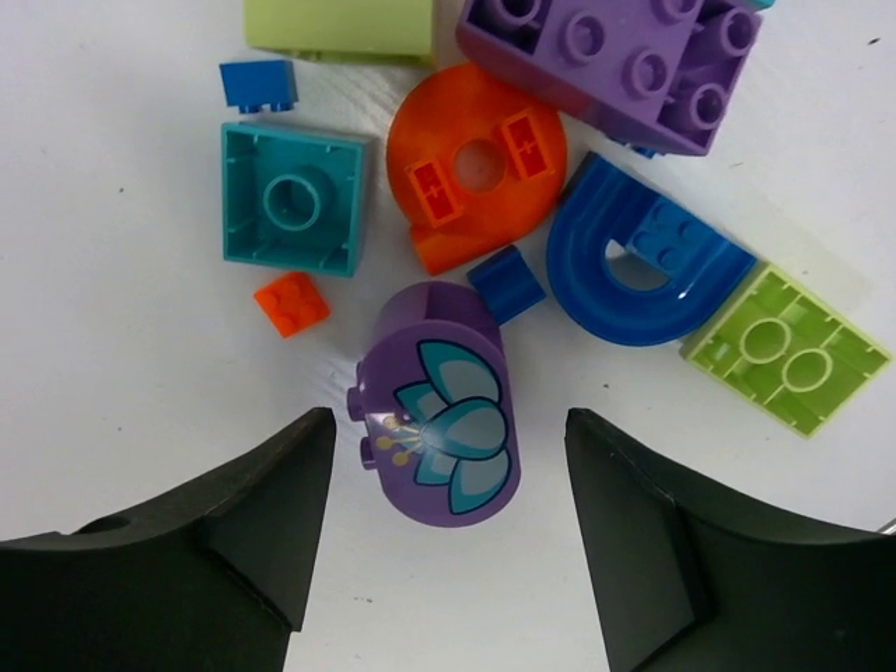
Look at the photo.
grip width for the small blue brick @ (506, 283) (metres): 0.015
depth at the yellow-green brick @ (374, 31) (metres): 0.092
the purple brick @ (646, 70) depth from viewpoint (metres): 0.115
the small blue brick @ (506, 283) depth from viewpoint (metres): 0.152
est. distance the small blue brick @ (506, 283) to the yellow-green brick @ (374, 31) (metres): 0.075
